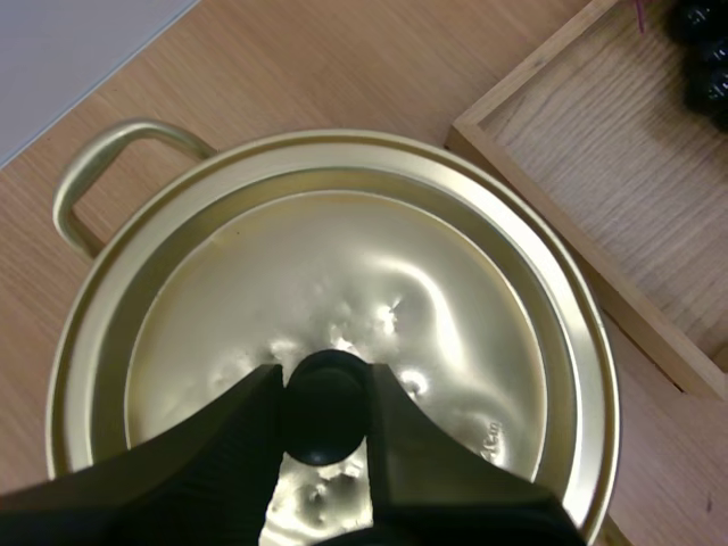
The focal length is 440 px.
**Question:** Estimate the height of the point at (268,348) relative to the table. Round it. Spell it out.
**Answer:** seven centimetres

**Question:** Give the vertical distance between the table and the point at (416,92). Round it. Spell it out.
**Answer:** zero centimetres

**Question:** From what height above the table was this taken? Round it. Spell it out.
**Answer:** twenty-one centimetres

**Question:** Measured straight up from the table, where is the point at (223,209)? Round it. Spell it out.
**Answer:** seven centimetres

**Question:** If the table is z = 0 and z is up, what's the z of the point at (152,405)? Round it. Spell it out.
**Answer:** seven centimetres

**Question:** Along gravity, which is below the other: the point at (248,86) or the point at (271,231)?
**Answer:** the point at (248,86)

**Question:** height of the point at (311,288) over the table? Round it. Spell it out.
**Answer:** seven centimetres

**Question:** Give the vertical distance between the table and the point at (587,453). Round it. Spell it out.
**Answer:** seven centimetres

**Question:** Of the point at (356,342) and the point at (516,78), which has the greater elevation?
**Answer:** the point at (356,342)

